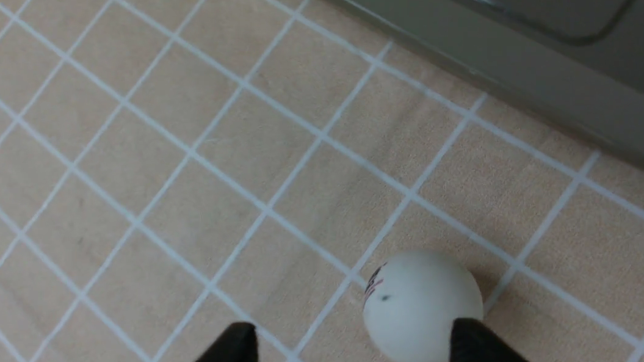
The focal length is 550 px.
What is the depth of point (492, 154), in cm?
21.6
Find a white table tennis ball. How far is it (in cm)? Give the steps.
Pixel: (422, 292)
Edge pixels: (384, 353), (454, 259)
Size in the image = √((454 − 384)² + (353 − 259)²) = 117 px
True size ≈ 3.8 cm
Distance from the camera = focal length × true size / size in the image = 550 × 3.8 / 117 = 17.9 cm
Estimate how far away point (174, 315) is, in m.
0.233
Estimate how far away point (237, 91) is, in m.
0.253
